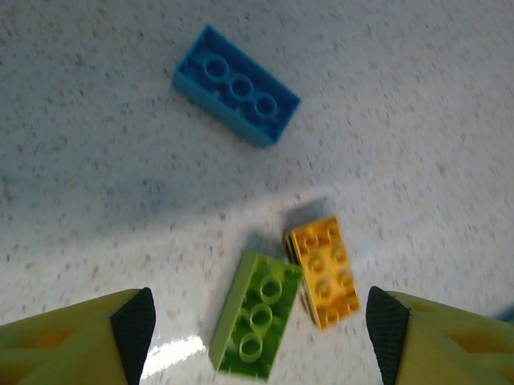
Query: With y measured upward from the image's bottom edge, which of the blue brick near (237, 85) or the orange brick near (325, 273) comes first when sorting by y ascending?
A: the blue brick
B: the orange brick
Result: B
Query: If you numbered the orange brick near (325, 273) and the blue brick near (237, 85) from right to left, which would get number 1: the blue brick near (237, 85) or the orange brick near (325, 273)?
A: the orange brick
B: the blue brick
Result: A
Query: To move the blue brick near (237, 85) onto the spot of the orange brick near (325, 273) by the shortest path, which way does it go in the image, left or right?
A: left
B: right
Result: B
